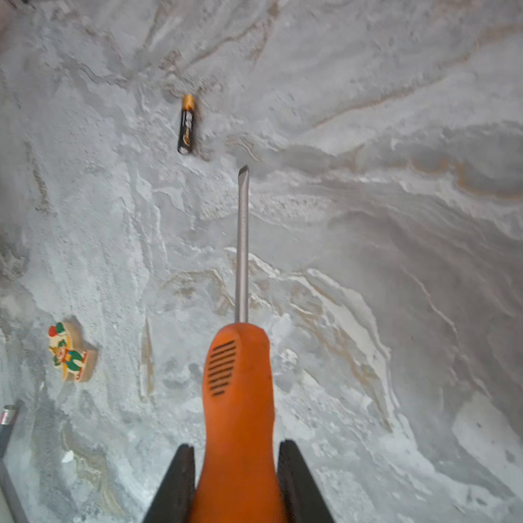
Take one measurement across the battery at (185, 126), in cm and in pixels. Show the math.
Physical span ≈ 4.9 cm
Edges: (185, 154), (187, 93)
Span in the image = √((187 - 185)² + (154 - 93)²) = 61 px
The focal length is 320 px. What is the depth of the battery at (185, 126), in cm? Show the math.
Depth = focal length · physical span / span in the image = 320 · 4.9 / 61 = 25.7 cm
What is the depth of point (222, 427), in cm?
7.9
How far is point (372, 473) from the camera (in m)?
0.14
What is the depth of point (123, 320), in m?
0.24
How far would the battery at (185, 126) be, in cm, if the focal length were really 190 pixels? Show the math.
Depth = focal length · physical span / span in the image = 190 · 4.9 / 61 = 15.3 cm
